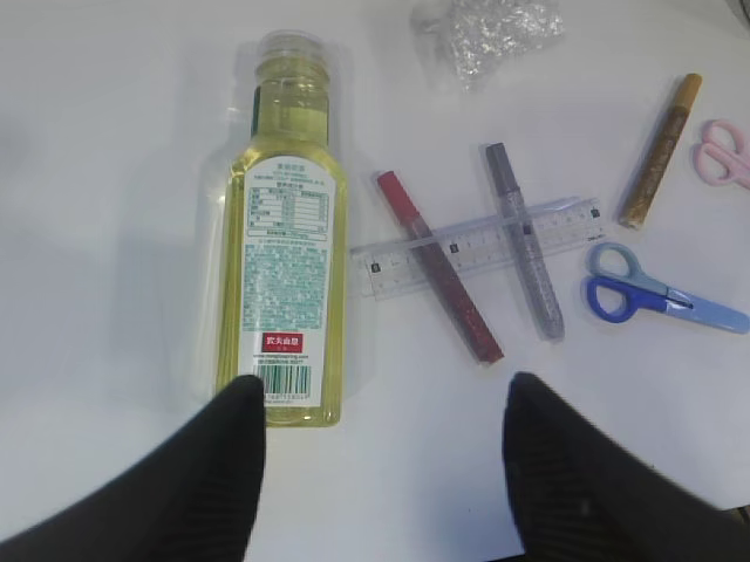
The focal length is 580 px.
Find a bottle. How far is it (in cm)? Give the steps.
Position in the image: (285, 219)
Endpoints: (277, 425), (294, 31)
Apparent size = sqrt((294 - 277)^2 + (425 - 31)^2) = 394 px
Actual size: about 20.2 cm
Depth = focal length * actual size / apparent size = 580 * 20.2 / 394 = 29.7 cm
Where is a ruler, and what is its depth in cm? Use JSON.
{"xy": [387, 269], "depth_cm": 33.3}
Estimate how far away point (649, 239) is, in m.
0.392
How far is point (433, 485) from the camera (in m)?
0.327
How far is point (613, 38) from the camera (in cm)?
41.9
